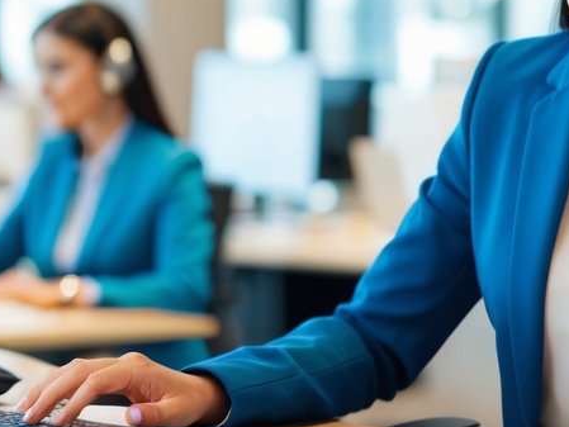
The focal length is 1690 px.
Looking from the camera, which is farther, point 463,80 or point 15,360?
point 463,80

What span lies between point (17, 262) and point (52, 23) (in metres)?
0.64

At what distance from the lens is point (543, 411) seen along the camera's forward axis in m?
1.90

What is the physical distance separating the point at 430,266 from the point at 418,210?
2.8 inches

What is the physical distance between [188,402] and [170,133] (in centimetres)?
231

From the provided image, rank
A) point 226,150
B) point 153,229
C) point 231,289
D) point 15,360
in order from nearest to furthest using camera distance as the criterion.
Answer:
point 15,360 < point 153,229 < point 231,289 < point 226,150

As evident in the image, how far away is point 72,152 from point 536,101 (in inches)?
89.7

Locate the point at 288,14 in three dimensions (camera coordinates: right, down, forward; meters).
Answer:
(0.02, -1.12, 9.51)

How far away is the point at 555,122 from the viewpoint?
1909 mm

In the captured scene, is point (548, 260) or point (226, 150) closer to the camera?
point (548, 260)

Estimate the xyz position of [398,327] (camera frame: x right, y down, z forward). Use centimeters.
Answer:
(13, 13, 199)

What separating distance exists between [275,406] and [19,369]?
590mm

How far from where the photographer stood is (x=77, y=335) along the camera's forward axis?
11.2 ft

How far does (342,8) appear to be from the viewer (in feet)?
32.1

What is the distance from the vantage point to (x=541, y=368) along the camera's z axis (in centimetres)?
187

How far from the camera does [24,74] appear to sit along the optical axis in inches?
331

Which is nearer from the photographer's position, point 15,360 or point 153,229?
point 15,360

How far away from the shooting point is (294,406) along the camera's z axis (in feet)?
5.94

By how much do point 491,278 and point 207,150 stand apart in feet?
12.8

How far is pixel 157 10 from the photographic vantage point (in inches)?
311

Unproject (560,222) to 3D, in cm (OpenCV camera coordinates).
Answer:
(31, 1, 189)

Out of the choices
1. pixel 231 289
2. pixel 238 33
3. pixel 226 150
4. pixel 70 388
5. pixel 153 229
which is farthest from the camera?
pixel 238 33

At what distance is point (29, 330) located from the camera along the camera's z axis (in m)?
3.41
